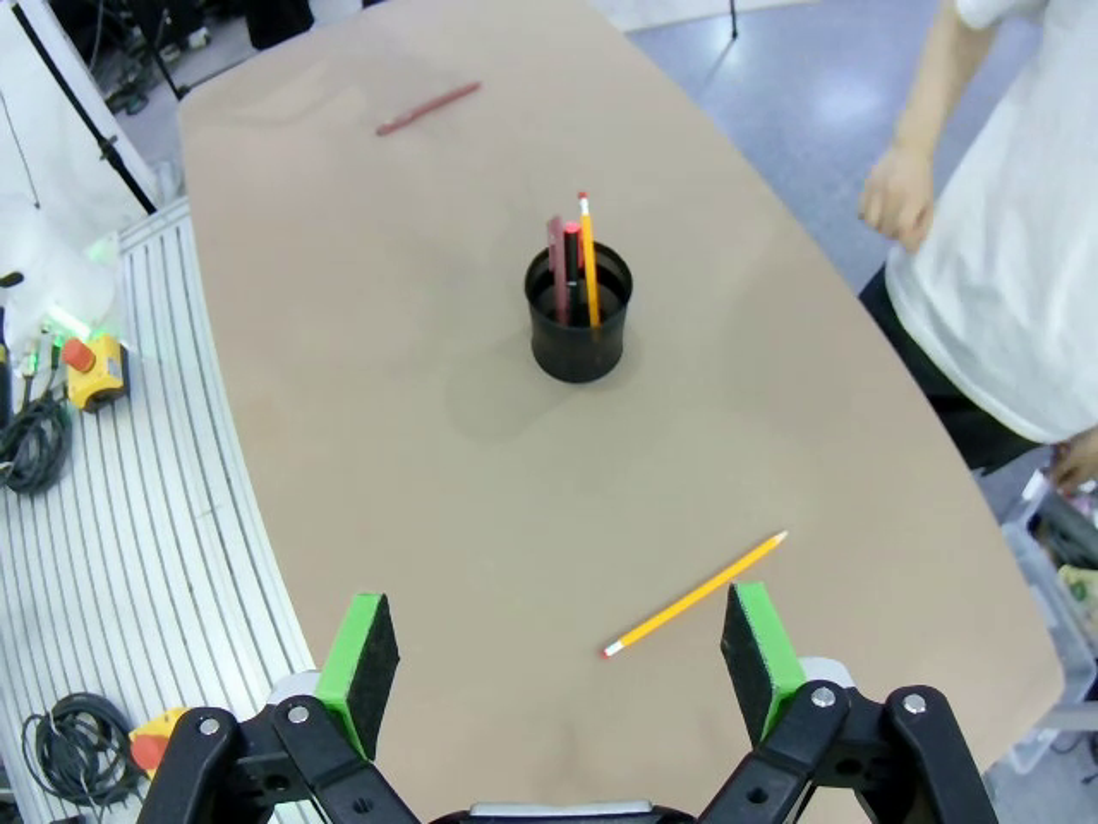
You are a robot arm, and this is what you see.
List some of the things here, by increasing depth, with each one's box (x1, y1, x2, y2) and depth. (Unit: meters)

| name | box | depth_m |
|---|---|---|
| yellow pencil | [602, 530, 787, 657] | 0.475 |
| black pen holder | [525, 242, 633, 383] | 0.496 |
| black coiled cable | [22, 694, 142, 809] | 0.519 |
| black coiled cable | [0, 391, 70, 494] | 0.672 |

